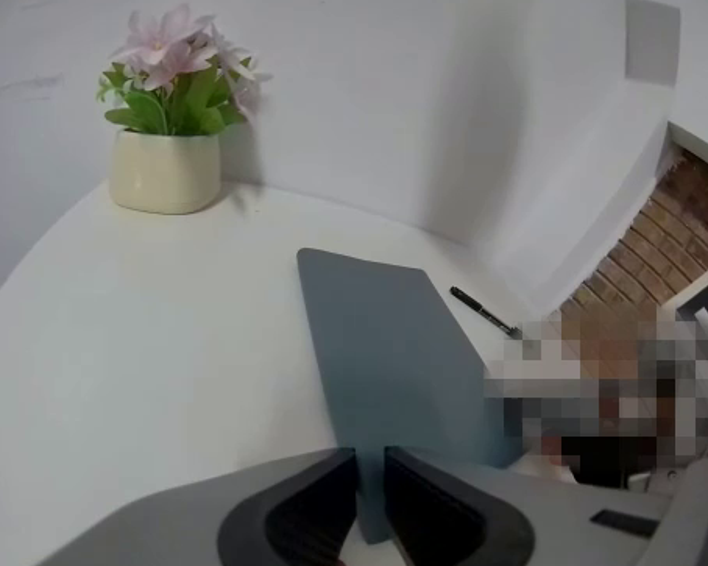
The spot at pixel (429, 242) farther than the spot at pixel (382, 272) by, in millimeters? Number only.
213

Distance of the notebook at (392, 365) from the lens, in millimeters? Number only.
151

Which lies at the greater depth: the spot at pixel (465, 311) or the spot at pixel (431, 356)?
spot at pixel (465, 311)

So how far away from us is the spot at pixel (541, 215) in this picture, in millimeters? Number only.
570

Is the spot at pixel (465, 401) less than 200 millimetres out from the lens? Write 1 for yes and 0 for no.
1

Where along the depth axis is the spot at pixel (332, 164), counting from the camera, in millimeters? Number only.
381

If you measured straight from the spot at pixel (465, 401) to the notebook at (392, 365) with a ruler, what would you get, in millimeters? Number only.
63

